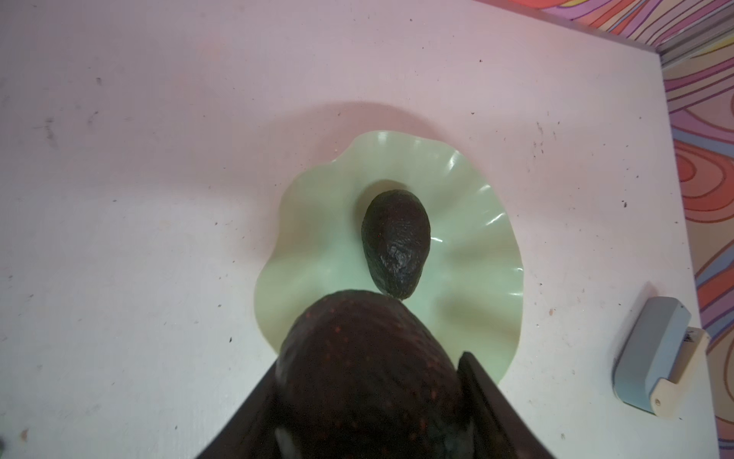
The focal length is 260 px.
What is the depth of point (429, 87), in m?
0.30
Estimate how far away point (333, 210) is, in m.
0.22
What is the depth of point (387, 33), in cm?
29.0
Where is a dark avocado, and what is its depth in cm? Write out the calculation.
Position in the image: (396, 225)
Edge pixels: (362, 244), (429, 244)
Size in the image = 429 − 362 = 67 px
Real size ≈ 5.8 cm
Distance = focal length × real size / size in the image = 260 × 5.8 / 67 = 22.5 cm
